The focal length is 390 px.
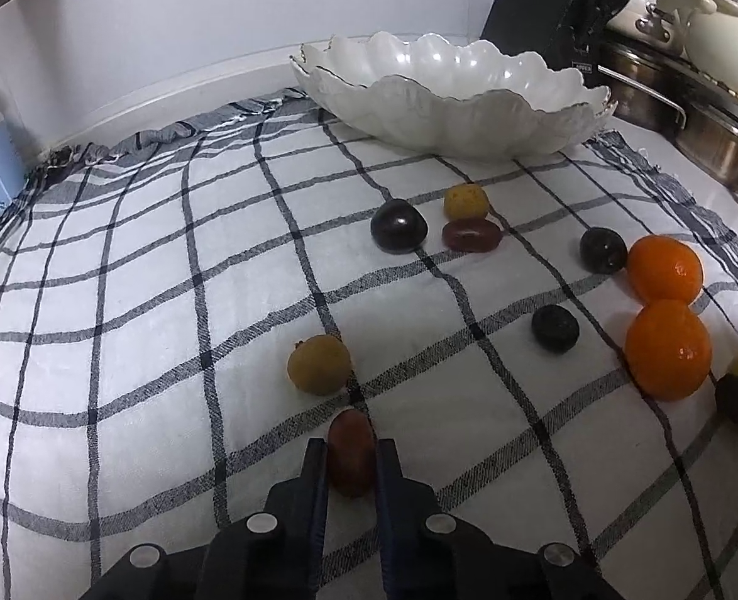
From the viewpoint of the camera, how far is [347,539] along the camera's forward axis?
0.345ft

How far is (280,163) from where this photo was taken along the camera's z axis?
0.28 m

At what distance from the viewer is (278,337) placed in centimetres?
16.2

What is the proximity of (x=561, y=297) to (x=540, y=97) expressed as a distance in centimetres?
28.4

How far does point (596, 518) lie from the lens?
0.343 ft

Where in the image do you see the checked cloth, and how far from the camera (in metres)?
(102, 334), 0.166 metres

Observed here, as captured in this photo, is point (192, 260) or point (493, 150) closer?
point (192, 260)

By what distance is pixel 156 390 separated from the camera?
0.471 ft

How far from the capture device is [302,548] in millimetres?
63

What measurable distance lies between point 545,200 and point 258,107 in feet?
1.01

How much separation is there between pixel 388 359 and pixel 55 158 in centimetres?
42.2

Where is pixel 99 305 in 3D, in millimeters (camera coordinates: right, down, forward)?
(-152, -2, 181)

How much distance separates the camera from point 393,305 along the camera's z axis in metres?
0.17

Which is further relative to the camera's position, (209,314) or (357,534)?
(209,314)

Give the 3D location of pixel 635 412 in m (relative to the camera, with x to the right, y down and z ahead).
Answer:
(0.117, 0.044, 0.133)

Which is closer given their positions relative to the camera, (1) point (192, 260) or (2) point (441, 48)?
(1) point (192, 260)

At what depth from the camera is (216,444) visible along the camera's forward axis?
0.419 feet

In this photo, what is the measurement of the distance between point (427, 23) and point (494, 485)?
0.55 metres

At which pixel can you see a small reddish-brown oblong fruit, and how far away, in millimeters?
(351, 453), 112 millimeters
